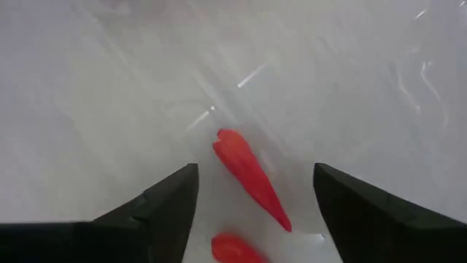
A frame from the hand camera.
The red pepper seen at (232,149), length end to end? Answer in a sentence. I'd put the red pepper seen at (232,149) at 0.059 metres.
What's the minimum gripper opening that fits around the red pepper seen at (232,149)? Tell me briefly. The red pepper seen at (232,149): about 0.012 metres.
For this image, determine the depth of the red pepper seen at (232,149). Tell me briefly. Close to 0.111 metres.
